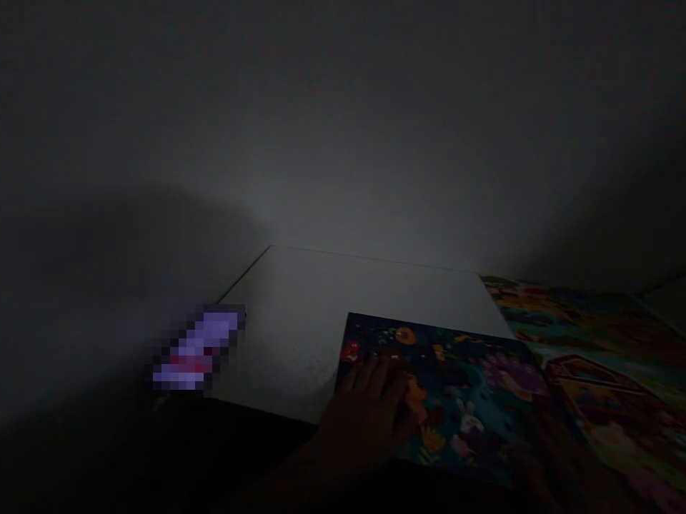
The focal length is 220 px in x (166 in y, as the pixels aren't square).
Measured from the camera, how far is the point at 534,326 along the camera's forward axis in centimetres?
47.9

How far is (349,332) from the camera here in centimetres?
40.2

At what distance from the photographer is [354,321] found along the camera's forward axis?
0.43 meters

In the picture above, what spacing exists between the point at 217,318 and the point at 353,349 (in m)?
0.24

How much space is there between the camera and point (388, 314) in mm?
453

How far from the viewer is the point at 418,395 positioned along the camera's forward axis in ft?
1.05

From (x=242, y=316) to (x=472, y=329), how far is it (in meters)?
0.43

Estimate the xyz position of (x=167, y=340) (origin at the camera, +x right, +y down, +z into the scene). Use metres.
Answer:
(-0.318, 0.201, 0.367)

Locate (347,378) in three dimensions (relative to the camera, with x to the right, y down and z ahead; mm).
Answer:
(5, 232, 321)

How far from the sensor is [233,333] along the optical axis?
380 millimetres

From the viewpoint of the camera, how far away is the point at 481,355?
0.40 meters

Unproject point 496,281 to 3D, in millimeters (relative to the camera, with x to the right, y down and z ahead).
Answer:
(381, 82, 607)

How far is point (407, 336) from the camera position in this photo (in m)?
0.41

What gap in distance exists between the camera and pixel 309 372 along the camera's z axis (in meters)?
0.33

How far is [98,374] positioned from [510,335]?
2.739ft
